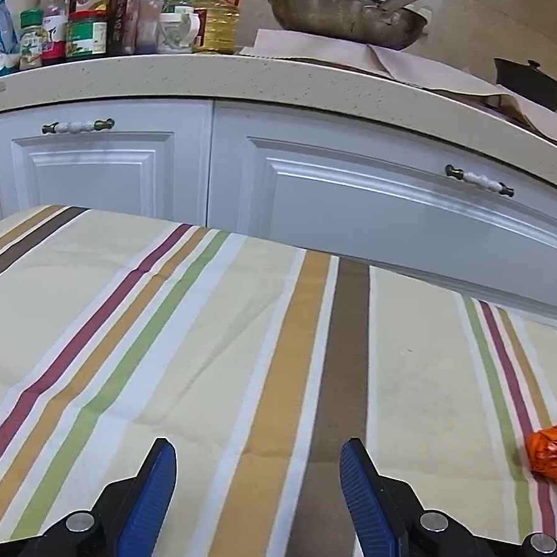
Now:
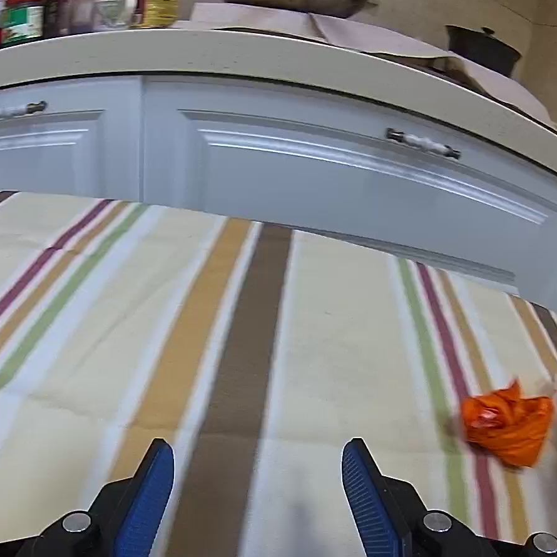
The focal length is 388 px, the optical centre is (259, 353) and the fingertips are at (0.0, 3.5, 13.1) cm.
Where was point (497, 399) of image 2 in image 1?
out of view
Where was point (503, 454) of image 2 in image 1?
out of view
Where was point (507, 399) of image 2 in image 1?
out of view
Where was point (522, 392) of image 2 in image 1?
out of view
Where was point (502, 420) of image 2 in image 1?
out of view
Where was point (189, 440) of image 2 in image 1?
[298, 468]
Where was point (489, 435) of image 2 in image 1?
[552, 466]
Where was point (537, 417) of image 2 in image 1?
out of view
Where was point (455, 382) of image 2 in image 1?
[520, 415]
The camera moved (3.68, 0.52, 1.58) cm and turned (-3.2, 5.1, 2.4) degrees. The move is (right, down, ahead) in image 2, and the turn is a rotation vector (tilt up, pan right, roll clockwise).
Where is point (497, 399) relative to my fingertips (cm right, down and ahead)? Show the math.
In image 1: out of view, so can't triangulate
Depth by eye ≈ 18.1 cm
Right of the camera ≈ 12.9 cm
Down from the camera ≈ 2.5 cm
Offset = (right, down, depth) - fingertips = (12.9, 2.5, 18.1) - (0.0, 3.5, 13.1) = (12.9, -1.0, 5.0) cm
Between the fingers? no
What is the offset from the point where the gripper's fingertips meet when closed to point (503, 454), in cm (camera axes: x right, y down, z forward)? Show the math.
In image 1: out of view, so can't triangulate
Depth by eye ≈ 17.5 cm
Right of the camera ≈ 13.3 cm
Down from the camera ≈ 5.5 cm
Offset = (right, down, depth) - fingertips = (13.3, 5.5, 17.5) - (0.0, 3.5, 13.1) = (13.3, 2.0, 4.4) cm
Between the fingers? no
